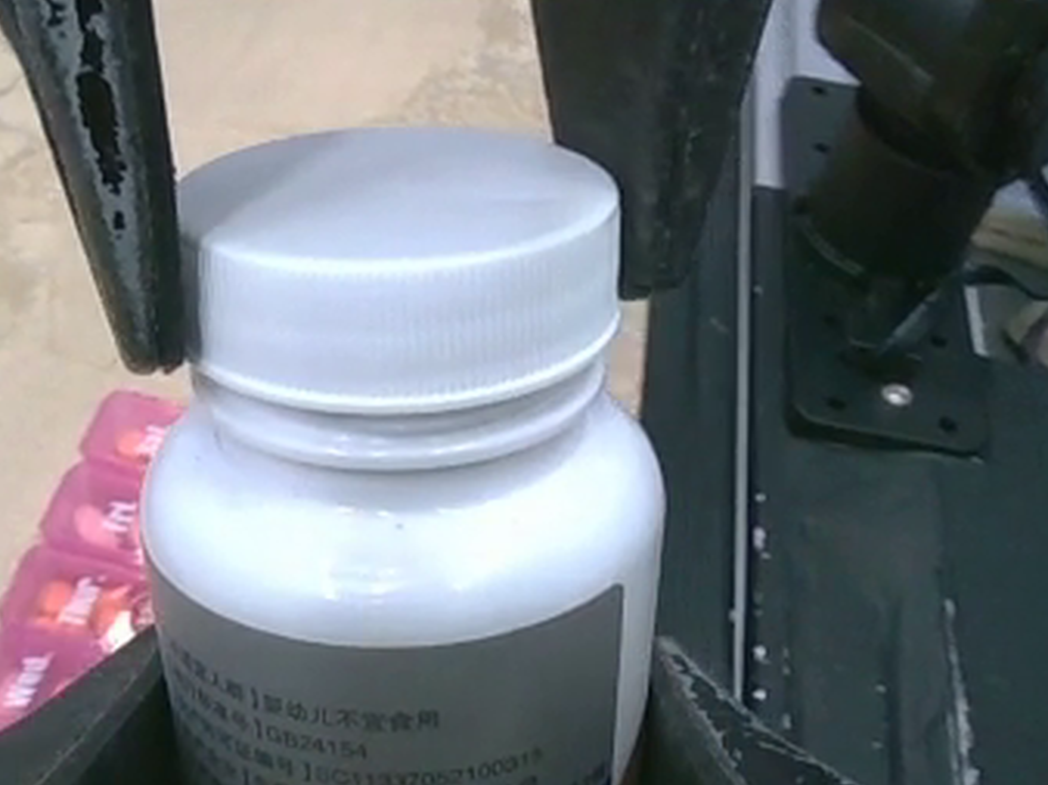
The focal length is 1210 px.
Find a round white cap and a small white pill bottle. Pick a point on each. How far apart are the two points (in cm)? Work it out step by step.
Round white cap: pixel (376, 271), depth: about 8.9 cm
Small white pill bottle: pixel (404, 494), depth: about 9.7 cm
Offset in the image plane: about 1.7 cm
Depth offset = 9.7 - 8.9 = 0.8 cm
Distance = sqrt(offset in the image plane^2 + depth offset^2) = sqrt(1.7^2 + 0.8^2) = 1.9 cm
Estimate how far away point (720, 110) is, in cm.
10.0
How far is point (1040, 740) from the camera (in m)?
0.353
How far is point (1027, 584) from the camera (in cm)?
38.7
